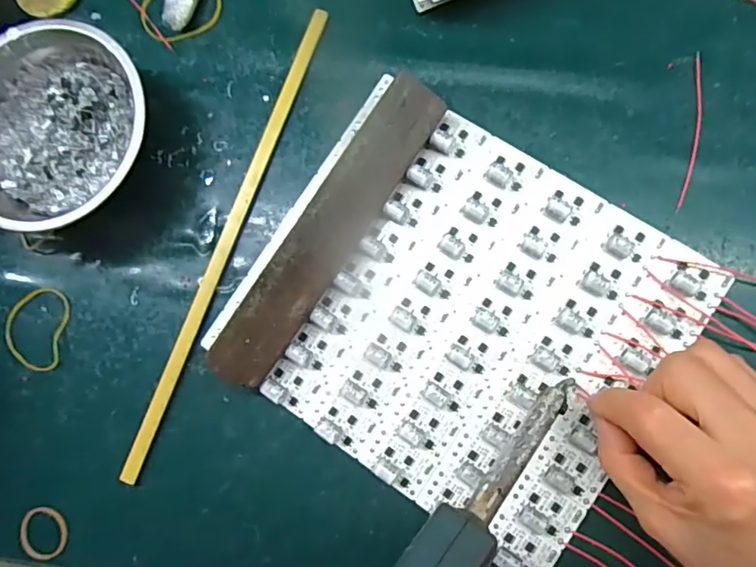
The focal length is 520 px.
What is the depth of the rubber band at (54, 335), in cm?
32.8
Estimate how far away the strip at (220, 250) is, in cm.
32.0
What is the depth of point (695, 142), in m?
0.298
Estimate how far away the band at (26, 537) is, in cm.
31.1
